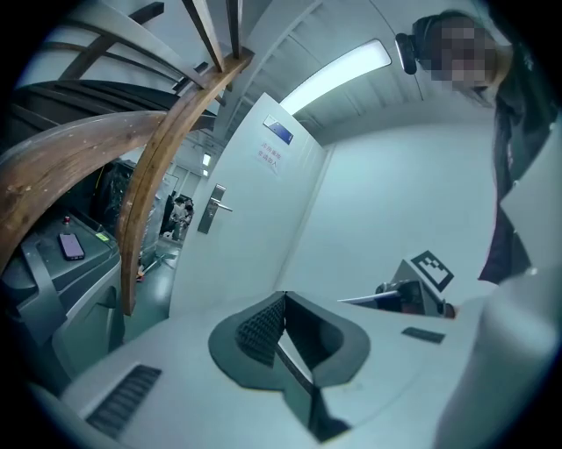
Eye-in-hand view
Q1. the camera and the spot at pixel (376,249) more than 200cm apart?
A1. Nope

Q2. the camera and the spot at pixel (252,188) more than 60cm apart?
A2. Yep

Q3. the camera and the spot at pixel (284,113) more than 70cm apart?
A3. Yep

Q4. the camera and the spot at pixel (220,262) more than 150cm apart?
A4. Nope

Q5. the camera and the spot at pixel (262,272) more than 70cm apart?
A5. Yep

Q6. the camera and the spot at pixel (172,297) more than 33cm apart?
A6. Yep

